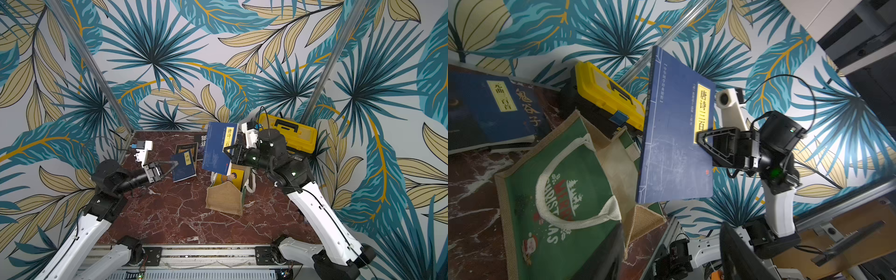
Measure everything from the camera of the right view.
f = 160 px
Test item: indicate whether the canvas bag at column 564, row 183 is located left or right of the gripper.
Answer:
My answer: left.
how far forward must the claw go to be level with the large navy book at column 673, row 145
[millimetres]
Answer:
That'd be 130 mm.
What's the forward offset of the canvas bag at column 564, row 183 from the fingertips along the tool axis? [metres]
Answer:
It's 0.159 m.
